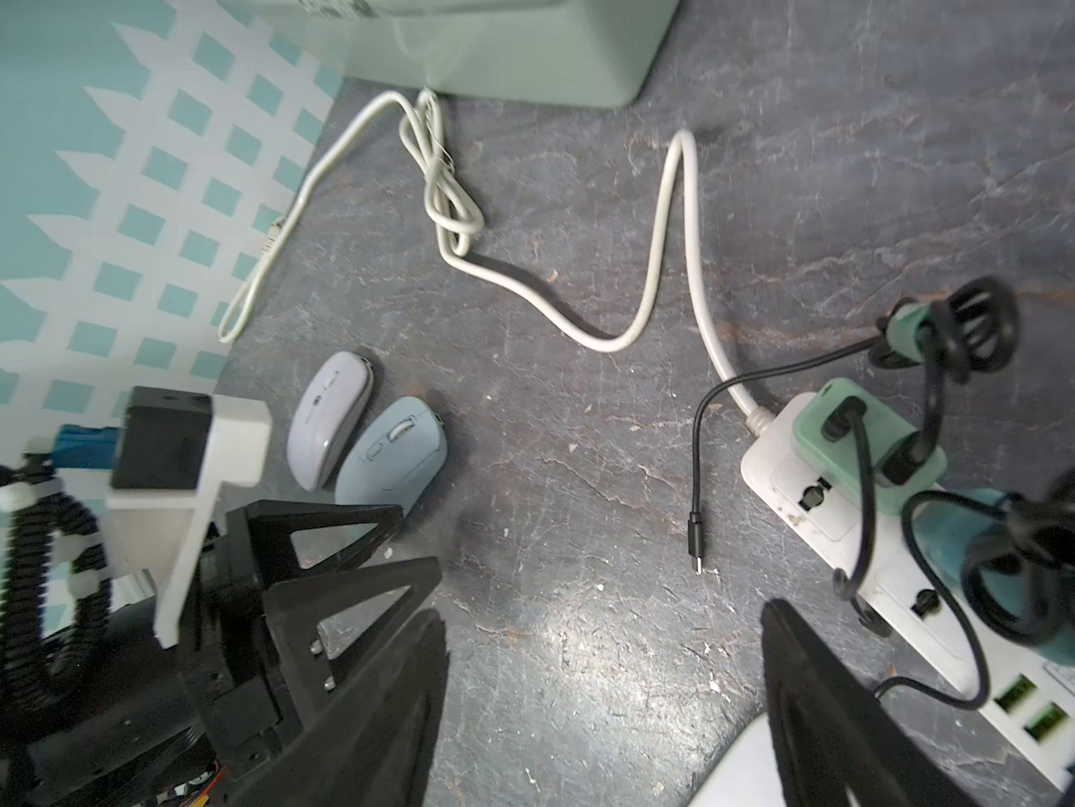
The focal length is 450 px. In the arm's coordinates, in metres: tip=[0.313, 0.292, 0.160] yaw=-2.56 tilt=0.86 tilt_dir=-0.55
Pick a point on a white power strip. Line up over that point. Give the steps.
White power strip: pixel (891, 576)
Where the gripper would land: (733, 585)
Offset right in the picture ≈ 0.065 m
Offset up in the picture ≈ 0.008 m
Picture right, in the arm's axes = (cos(yaw), sin(yaw)) = (cos(-2.56), sin(-2.56)) = (-0.836, -0.549)
Picture up, in the arm's axes = (-sin(yaw), cos(yaw)) = (0.549, -0.836)
Move = offset right · picture right + offset up · picture up = 0.065 · (-0.836, -0.549) + 0.008 · (0.549, -0.836) = (-0.050, -0.042) m
New position = tip + move = (0.313, 0.292) + (-0.050, -0.042) = (0.263, 0.250) m
Length of the move = √((-0.050)² + (-0.042)²) = 0.065 m
Lined up before moving (within 0.02 m)? 0.065 ≥ 0.02, so no
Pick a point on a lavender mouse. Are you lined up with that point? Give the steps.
Lavender mouse: pixel (330, 419)
Where the gripper would land: (733, 585)
Offset right in the picture ≈ -0.299 m
Offset up in the picture ≈ 0.103 m
Picture right, in the arm's axes = (cos(yaw), sin(yaw)) = (cos(-2.56), sin(-2.56)) = (-0.836, -0.549)
Picture up, in the arm's axes = (-sin(yaw), cos(yaw)) = (0.549, -0.836)
Move = offset right · picture right + offset up · picture up = -0.299 · (-0.836, -0.549) + 0.103 · (0.549, -0.836) = (0.307, 0.078) m
New position = tip + move = (0.313, 0.292) + (0.307, 0.078) = (0.620, 0.370) m
Length of the move = √(0.307² + 0.078²) = 0.317 m
Lined up (within 0.02 m)? 0.317 ≥ 0.02, so no
